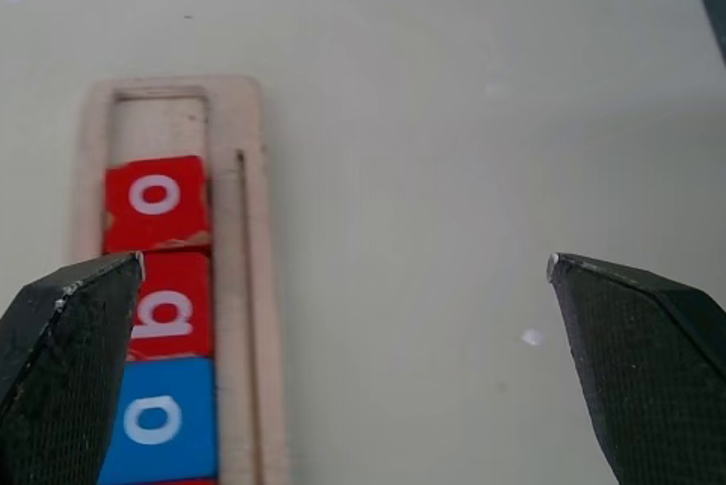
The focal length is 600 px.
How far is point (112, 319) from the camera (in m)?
0.087
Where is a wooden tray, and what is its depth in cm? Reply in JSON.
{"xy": [166, 115], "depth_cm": 20.3}
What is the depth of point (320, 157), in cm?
20.1
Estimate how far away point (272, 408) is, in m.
0.160
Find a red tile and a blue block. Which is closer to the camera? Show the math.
Red tile: at (157, 212), depth ≈ 17.6 cm
Blue block: at (163, 432), depth ≈ 14.9 cm
Depths: 14.9 < 17.6
Answer: blue block
